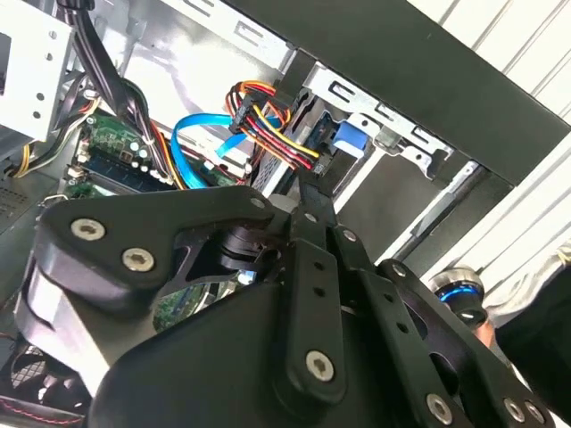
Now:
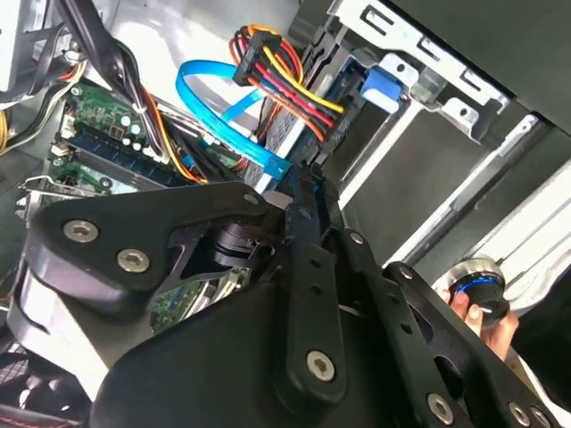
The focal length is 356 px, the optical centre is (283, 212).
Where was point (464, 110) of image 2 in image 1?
[419, 155]
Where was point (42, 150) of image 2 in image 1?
[58, 170]
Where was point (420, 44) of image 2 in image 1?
[377, 108]
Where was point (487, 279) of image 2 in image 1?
[467, 288]
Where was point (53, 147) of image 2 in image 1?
[70, 169]
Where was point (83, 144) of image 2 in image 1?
[96, 167]
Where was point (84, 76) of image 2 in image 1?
[98, 107]
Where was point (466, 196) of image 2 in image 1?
[424, 224]
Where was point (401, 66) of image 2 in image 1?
[365, 122]
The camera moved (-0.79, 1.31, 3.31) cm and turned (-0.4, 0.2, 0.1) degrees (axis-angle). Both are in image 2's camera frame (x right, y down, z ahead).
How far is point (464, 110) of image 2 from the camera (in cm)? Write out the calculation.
Match in image 1: (419, 155)
Lens distortion: small
With the camera's turn undone = (419, 155) rotated by (0.4, -0.2, -0.1) degrees = (418, 152)
Parallax in x = 418 - 464 = -46 px
Pixels from centre = 418 - 283 = 135 px
Depth = (focal length * move right - pixels from centre * move ahead) / parallax = (356 * (-0.79) - 135 * 3.31) / (-46) = (-281.24 - 446.85) / (-46) = -728.09 / (-46) = 15.8 cm
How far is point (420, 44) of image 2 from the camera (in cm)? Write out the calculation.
Match in image 1: (377, 108)
Lens distortion: small
With the camera's turn undone = (377, 108) rotated by (0.4, -0.2, -0.1) degrees = (376, 105)
Parallax in y = 105 - 44 = 61 px
Pixels from centre = 105 - 212 = -107 px
Depth = (focal length * move down - pixels from centre * move ahead) / parallax = (356 * 1.31 - (-107) * 3.31) / 61 = (466.36 - (-354.17)) / 61 = 820.53 / 61 = 13.5 cm
